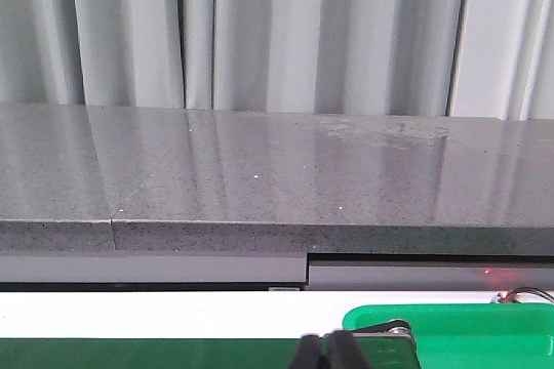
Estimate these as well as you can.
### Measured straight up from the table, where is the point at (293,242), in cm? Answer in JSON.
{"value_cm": 6.6}

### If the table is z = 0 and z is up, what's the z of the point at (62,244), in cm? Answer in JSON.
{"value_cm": 6.2}

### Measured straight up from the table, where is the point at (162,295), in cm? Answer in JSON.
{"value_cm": 0.0}

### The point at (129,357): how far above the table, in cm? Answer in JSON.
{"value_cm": 7.0}

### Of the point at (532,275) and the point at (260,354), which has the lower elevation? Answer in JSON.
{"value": "point at (532,275)"}

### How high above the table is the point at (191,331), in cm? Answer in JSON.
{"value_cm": 0.0}

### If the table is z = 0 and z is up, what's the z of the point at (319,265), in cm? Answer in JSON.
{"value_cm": 3.0}

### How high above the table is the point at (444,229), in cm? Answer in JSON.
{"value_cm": 8.6}

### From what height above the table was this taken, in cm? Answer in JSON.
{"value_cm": 33.9}

